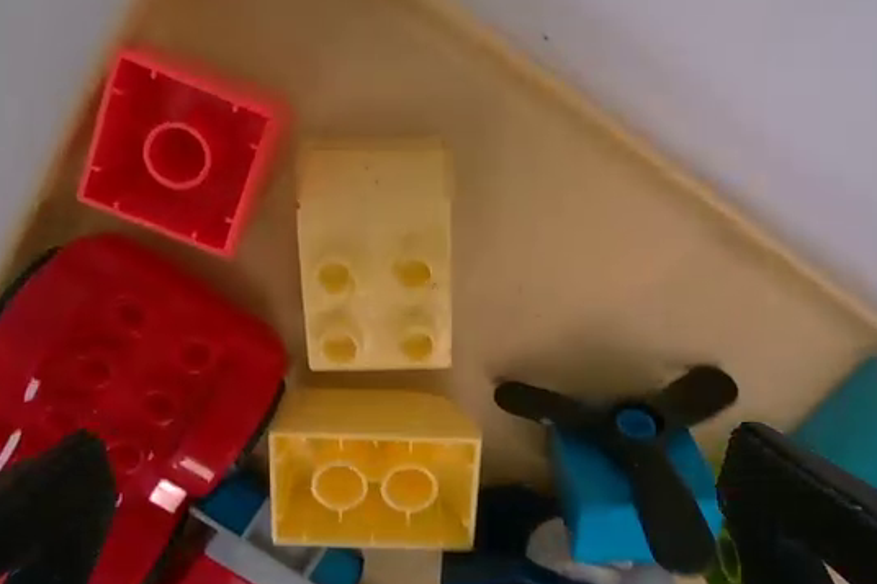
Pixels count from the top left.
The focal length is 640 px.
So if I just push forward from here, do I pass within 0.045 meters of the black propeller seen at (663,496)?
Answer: no
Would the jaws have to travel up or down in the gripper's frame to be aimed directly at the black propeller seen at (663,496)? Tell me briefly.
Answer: Shift down.
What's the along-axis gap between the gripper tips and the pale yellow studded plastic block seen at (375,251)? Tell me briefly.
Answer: Roughly 0.052 meters ahead of the tips.
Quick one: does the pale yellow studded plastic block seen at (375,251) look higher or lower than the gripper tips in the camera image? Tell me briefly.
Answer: In the camera image, the pale yellow studded plastic block seen at (375,251) appears higher than the gripper tips.
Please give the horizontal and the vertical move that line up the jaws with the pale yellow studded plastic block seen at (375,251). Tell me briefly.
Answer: It needs 0.009 meters to the left and 0.008 meters up.
